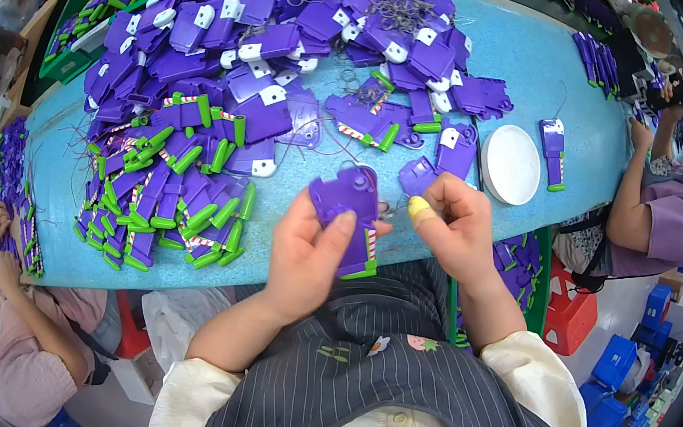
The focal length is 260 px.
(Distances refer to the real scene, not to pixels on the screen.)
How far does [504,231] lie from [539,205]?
0.287ft

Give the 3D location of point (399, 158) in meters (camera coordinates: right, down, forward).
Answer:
(0.072, -0.067, 0.312)

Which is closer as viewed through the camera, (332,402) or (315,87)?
(332,402)

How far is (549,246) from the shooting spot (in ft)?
1.935

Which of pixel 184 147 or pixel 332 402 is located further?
pixel 184 147

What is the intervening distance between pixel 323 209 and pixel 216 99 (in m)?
0.177

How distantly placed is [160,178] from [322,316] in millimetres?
277

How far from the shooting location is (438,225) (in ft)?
0.670

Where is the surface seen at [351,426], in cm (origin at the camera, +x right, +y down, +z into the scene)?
(1.0, 19.0, 17.7)

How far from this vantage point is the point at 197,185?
0.248 meters

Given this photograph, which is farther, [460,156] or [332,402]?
[460,156]

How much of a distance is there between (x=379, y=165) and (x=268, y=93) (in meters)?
0.153

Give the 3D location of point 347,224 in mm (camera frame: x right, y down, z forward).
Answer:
(5, 9, 212)

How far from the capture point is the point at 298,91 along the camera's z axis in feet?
0.936

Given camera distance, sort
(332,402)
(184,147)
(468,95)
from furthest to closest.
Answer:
(468,95) → (184,147) → (332,402)

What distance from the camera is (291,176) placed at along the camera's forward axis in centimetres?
30.2

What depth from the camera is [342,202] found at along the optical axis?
0.215m

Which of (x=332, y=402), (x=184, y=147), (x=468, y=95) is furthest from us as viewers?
(x=468, y=95)

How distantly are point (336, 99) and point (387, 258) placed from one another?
0.201 metres

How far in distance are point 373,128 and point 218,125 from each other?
17.4cm

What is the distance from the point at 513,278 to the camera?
0.602 m

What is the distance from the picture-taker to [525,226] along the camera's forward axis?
33.4 cm

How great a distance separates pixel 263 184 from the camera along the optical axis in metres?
0.301
